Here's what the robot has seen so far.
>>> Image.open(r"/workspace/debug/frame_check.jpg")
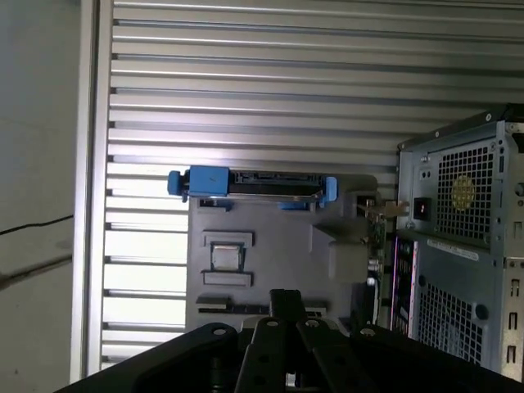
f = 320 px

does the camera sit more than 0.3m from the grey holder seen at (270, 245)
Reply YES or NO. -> YES
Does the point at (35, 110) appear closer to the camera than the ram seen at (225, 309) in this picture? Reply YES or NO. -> NO
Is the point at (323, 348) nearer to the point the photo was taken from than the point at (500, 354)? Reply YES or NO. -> YES
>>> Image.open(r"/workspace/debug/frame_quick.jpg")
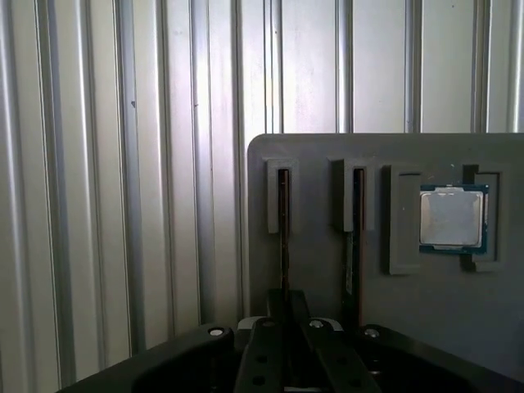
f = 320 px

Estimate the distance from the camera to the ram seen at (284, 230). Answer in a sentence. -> The depth is 0.163m.
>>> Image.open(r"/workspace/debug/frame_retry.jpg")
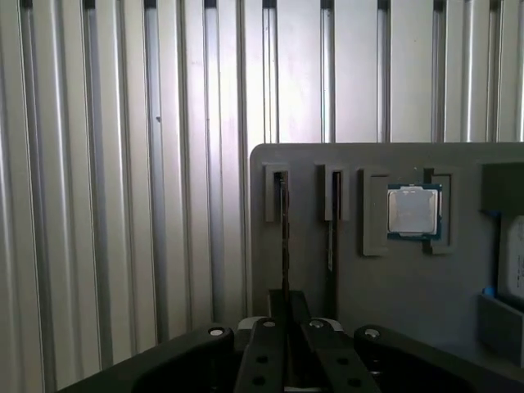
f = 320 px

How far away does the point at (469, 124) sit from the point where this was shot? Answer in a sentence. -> I'd estimate 0.225m.
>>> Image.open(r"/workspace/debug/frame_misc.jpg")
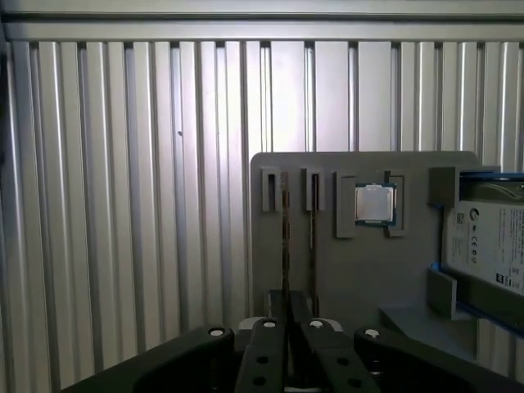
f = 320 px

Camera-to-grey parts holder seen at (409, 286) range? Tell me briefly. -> Maybe 0.294m.
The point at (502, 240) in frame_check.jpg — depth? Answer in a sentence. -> The camera is 0.211m from the point at (502, 240) in frame_check.jpg.
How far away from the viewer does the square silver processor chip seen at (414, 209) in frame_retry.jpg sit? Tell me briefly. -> Depth: 0.211m.
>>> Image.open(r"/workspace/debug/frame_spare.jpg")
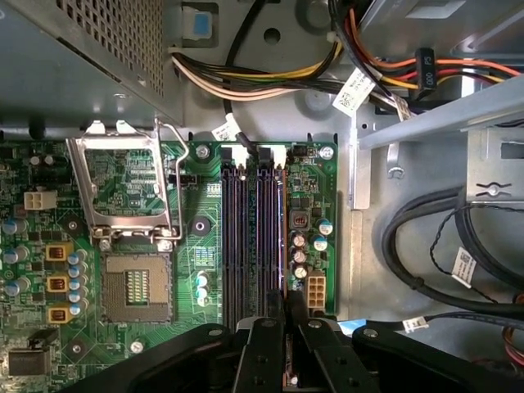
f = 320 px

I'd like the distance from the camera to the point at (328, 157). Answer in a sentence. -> It's 0.191m away.
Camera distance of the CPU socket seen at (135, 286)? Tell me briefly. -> 0.192m, roughly.
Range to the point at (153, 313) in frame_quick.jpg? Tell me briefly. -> About 0.180m from the camera.
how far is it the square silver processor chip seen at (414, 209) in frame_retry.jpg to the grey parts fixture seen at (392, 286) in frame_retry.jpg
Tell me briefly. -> Somewhere around 0.056m.
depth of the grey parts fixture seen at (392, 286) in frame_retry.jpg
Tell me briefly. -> About 0.223m.
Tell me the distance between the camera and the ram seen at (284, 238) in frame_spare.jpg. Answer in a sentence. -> It's roughly 0.184m from the lens.
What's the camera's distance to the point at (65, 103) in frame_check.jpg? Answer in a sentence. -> I'd estimate 1.159m.
